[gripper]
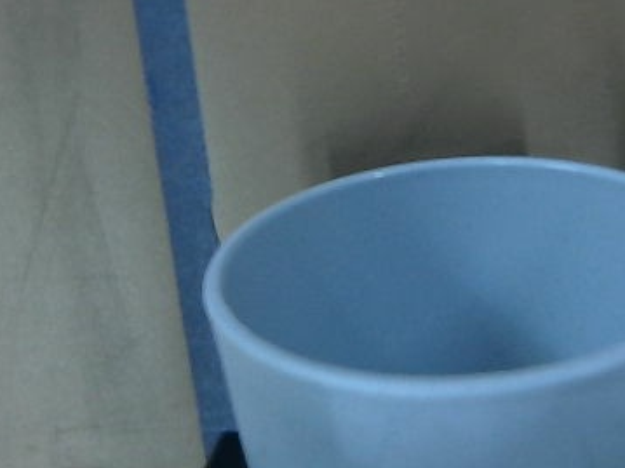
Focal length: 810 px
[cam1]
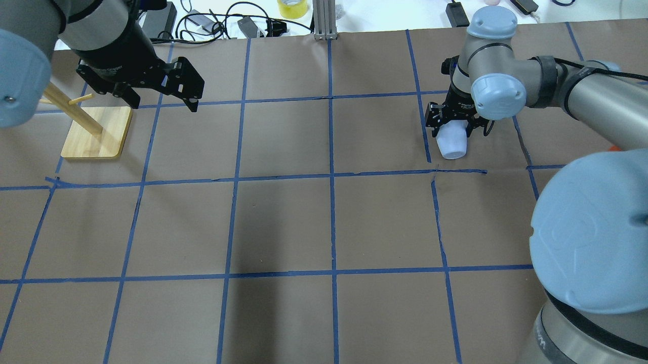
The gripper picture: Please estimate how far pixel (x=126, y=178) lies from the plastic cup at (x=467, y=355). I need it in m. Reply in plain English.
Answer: Roughly 0.079 meters in a straight line.
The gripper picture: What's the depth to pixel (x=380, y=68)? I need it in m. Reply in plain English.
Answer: 0.157 meters or so.
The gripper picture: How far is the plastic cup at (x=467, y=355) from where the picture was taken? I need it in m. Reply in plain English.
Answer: About 0.169 meters from the camera.
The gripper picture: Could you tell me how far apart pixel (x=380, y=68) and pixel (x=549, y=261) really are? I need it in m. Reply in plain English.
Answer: ~0.052 meters
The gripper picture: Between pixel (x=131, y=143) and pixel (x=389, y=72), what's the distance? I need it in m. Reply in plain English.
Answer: roughly 0.054 meters
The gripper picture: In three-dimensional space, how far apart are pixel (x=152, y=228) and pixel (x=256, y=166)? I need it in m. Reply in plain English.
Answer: About 0.026 meters, straight-line.
